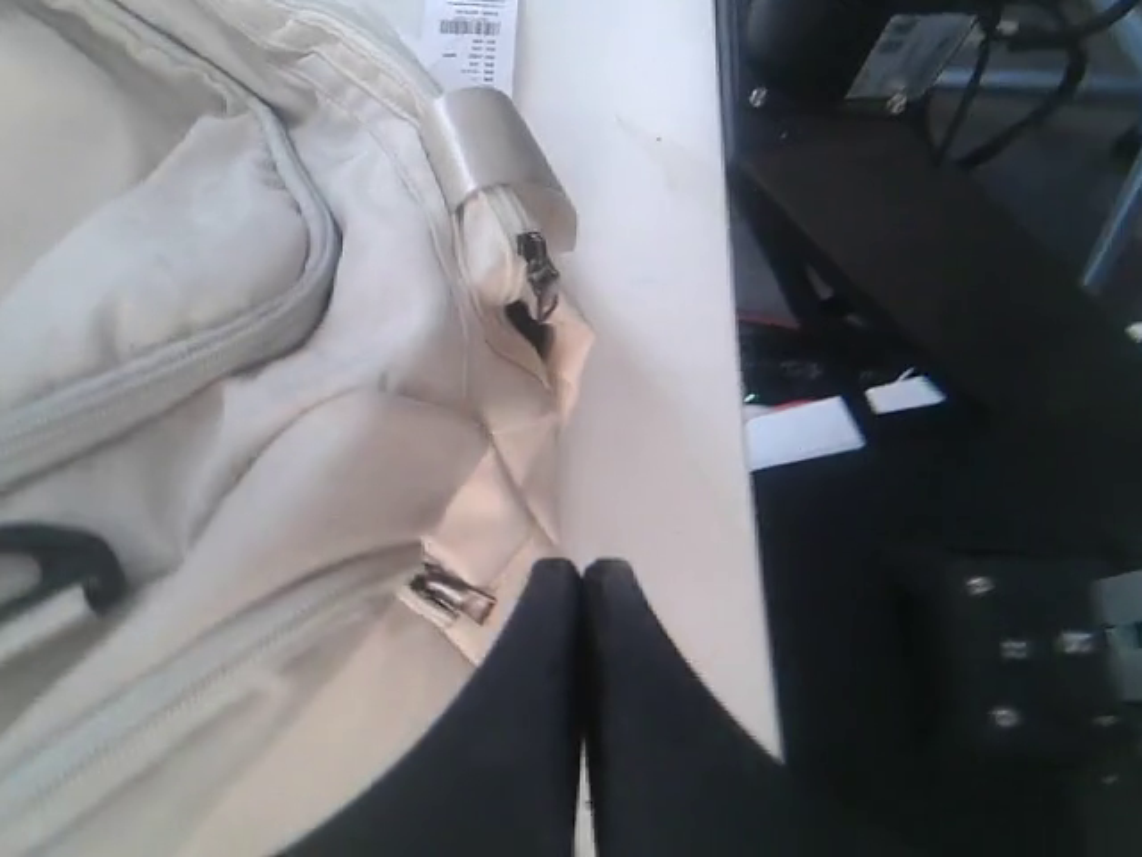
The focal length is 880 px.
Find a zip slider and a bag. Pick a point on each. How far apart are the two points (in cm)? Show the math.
Zip slider: pixel (434, 584), depth ≈ 30.7 cm
Bag: pixel (291, 352), depth ≈ 28.8 cm
Difference in the image plane ≈ 9.1 cm
Depth difference = 30.7 − 28.8 = 1.9 cm
Straight-line distance = √(difference in the image plane² + depth difference²) = √(9.1² + 1.9²) = 9.3 cm
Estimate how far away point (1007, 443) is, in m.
0.436
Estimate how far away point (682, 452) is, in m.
0.382
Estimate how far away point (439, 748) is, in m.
0.074
